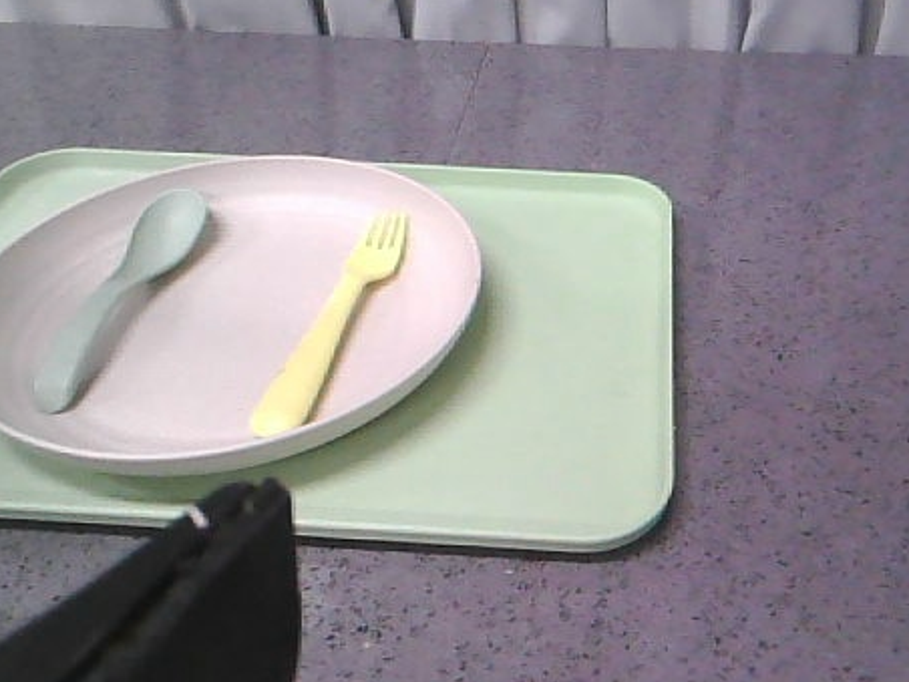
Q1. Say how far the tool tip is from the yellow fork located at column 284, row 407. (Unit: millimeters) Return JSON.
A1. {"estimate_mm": 326}

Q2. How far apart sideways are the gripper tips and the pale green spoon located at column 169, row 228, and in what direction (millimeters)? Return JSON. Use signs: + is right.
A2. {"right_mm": -215}

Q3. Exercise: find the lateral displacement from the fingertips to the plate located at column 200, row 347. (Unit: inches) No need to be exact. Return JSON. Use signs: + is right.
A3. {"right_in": -7}

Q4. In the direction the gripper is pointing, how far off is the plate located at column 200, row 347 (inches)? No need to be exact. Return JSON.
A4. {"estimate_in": 12}

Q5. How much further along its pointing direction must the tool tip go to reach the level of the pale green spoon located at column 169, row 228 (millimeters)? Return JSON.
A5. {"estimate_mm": 379}

